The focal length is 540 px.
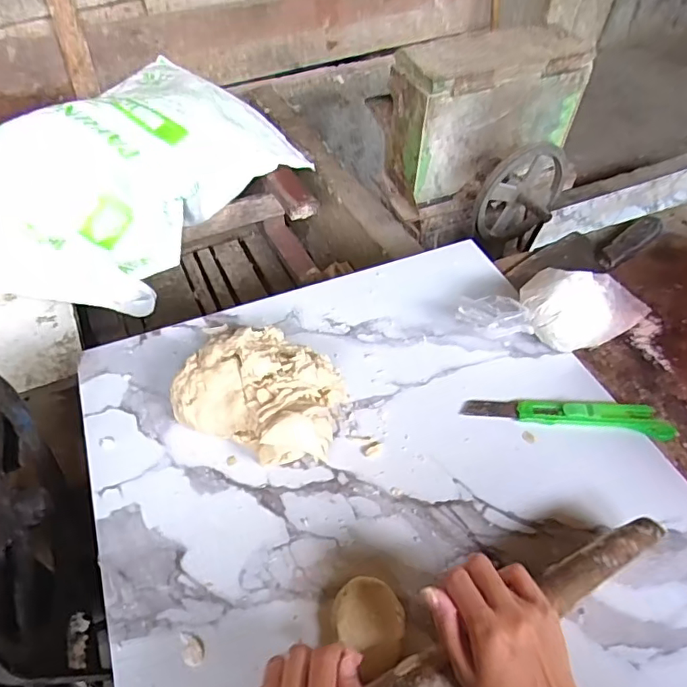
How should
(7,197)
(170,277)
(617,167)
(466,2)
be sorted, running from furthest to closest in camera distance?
(617,167) > (466,2) > (170,277) > (7,197)

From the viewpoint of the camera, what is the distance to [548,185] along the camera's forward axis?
105.4cm

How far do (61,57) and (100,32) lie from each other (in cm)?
10.8

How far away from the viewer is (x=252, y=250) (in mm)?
1267

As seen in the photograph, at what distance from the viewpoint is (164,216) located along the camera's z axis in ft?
3.10

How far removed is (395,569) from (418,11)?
1.71m

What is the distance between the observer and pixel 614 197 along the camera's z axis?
1.90 m

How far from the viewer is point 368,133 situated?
1.71 m

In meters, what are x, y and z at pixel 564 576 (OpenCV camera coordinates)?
(0.160, 0.168, 0.388)

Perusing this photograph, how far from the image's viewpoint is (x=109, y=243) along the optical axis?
3.072ft

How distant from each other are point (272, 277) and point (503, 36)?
0.65m

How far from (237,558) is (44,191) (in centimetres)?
75.1

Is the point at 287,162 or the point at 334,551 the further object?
the point at 287,162

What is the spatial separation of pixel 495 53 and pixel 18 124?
81.1 cm

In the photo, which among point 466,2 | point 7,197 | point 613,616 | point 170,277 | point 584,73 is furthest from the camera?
point 466,2

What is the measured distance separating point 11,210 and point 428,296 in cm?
72.0

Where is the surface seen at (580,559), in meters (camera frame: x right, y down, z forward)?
(0.175, 0.160, 0.397)

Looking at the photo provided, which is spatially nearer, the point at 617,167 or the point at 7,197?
the point at 7,197

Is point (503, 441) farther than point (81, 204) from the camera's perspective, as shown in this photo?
No

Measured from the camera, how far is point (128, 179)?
36.28 inches

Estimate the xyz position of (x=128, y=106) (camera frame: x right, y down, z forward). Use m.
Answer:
(-0.382, -0.420, 0.954)

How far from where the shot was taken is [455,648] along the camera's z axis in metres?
0.34

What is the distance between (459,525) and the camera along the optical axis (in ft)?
1.50
